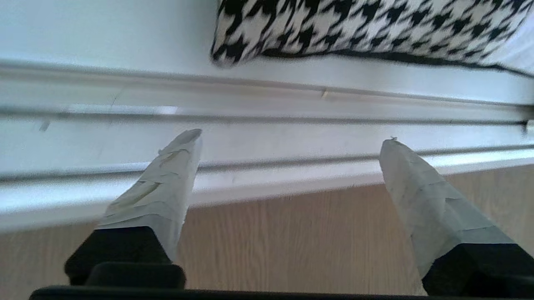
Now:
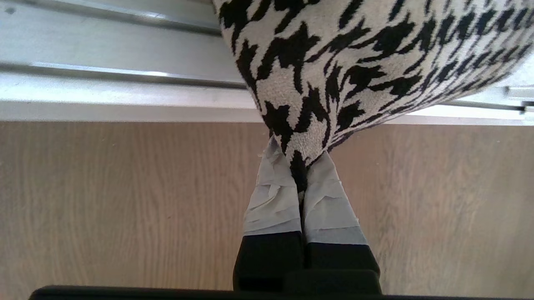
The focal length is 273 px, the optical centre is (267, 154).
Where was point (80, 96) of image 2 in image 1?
[104, 195]
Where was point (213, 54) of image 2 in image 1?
[230, 137]
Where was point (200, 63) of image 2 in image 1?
[218, 148]
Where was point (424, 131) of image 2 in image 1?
[444, 176]
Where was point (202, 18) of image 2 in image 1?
[218, 106]
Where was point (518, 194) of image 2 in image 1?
out of view
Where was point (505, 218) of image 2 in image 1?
out of view
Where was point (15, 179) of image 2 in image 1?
[37, 276]
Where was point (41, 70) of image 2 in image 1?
[69, 176]
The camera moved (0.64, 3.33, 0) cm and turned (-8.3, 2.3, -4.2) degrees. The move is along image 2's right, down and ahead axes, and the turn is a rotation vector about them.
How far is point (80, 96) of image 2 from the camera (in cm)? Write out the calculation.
Match in image 1: (104, 195)
Lens distortion: small
Corrected for the turn = (104, 195) rotated by (8.3, -2.3, 4.2) degrees = (89, 143)
Parallax in y = 143 − 96 = 47 px
Pixels from centre = 143 − 154 = -11 px
Depth = (focal length × move down − pixels from centre × move ahead) / parallax = (273 × 3.33 − (-11) × 0) / 47 = (909.09 − 0) / 47 = 909.09 / 47 = 19.3 cm
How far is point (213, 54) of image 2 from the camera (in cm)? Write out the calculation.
Match in image 1: (230, 137)
Lens distortion: small
Corrected for the turn = (230, 137) rotated by (8.3, -2.3, 4.2) degrees = (221, 93)
Parallax in y = 93 − 54 = 39 px
Pixels from centre = 93 − 154 = -61 px
Depth = (focal length × move down − pixels from centre × move ahead) / parallax = (273 × 3.33 − (-61) × 0) / 39 = (909.09 − 0) / 39 = 909.09 / 39 = 23.3 cm
